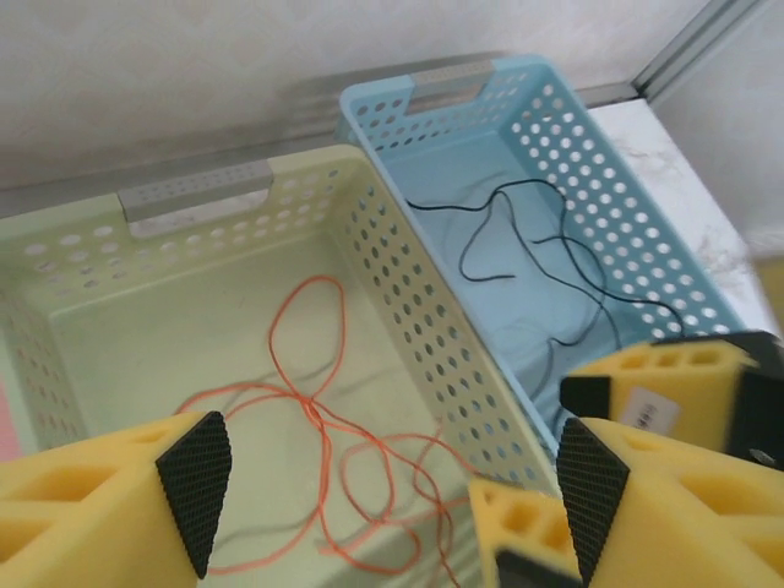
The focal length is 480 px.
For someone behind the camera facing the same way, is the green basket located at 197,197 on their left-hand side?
yes

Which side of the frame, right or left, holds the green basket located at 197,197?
left

